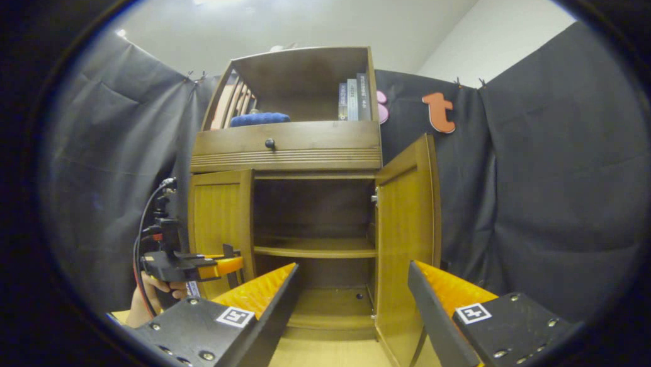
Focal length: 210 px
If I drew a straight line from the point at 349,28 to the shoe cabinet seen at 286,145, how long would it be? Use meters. ~2.368 meters
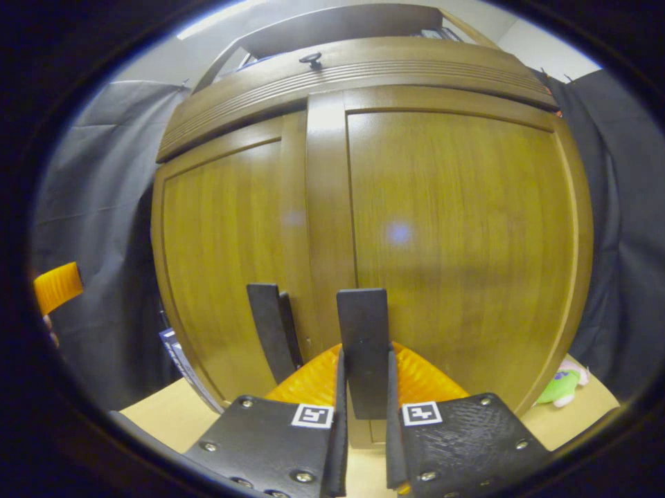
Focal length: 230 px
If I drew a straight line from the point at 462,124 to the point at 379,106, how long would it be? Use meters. ~0.067 meters
